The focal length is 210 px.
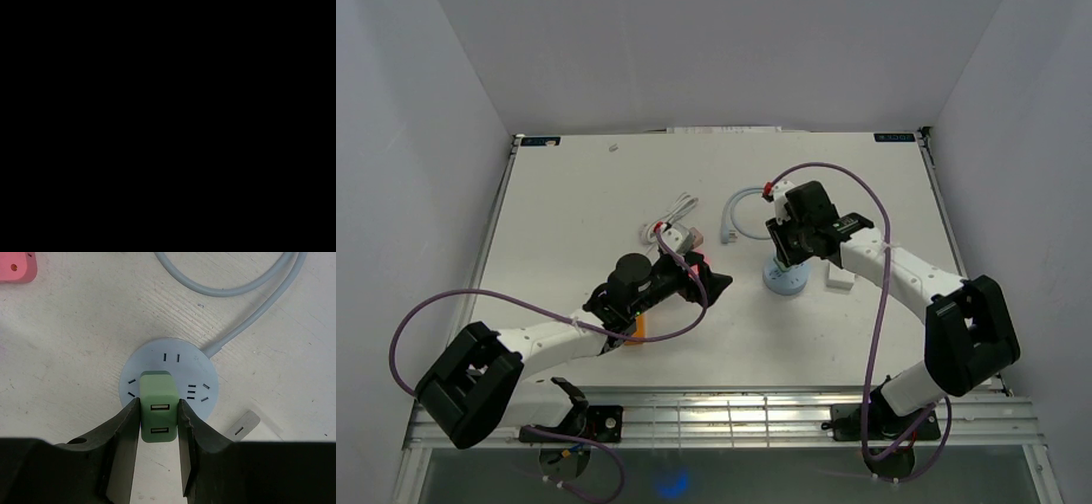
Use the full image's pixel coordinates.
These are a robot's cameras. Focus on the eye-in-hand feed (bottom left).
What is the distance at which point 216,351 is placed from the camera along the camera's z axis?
8.29 inches

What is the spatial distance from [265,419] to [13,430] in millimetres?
305

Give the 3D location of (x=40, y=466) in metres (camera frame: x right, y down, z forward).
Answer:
(-0.022, 0.015, 0.035)

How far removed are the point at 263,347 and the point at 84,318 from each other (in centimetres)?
19.6

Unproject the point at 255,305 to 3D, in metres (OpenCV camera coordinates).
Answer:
(0.093, -0.080, 0.215)

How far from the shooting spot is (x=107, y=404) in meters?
0.24

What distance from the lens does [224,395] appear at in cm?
24.0

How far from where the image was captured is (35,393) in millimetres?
233

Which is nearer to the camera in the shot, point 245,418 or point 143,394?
point 143,394

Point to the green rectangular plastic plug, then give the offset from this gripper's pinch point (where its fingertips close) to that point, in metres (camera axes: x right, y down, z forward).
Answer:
(156,389), offset (-0.001, -0.011, -0.011)

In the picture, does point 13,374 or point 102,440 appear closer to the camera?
point 102,440

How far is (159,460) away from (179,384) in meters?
0.11

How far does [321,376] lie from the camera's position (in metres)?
0.24

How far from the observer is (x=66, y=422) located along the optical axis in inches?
9.58

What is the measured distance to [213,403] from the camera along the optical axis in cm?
21.1

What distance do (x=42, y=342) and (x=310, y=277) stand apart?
0.29 meters

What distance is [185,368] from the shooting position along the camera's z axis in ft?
0.66

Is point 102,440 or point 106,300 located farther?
point 106,300
